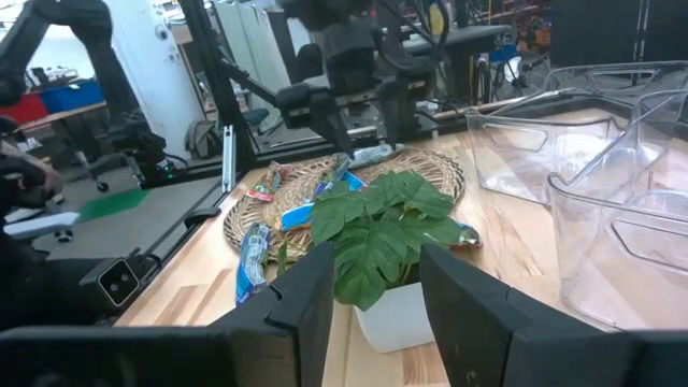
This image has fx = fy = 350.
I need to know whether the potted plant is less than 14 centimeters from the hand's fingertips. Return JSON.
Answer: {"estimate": true}
